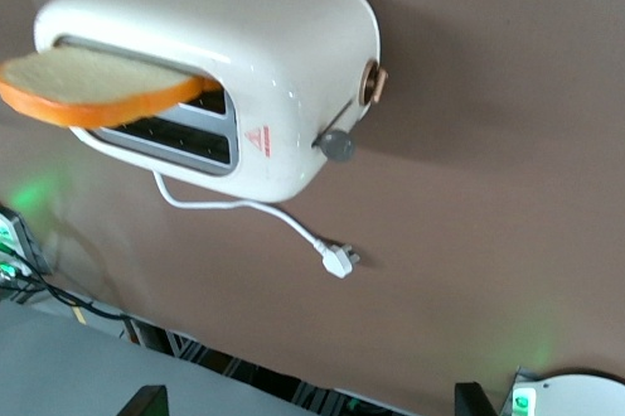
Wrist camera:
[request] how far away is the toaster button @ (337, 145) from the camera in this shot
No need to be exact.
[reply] 13 inches
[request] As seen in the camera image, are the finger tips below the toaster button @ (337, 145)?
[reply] yes
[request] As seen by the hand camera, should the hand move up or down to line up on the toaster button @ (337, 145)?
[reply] up
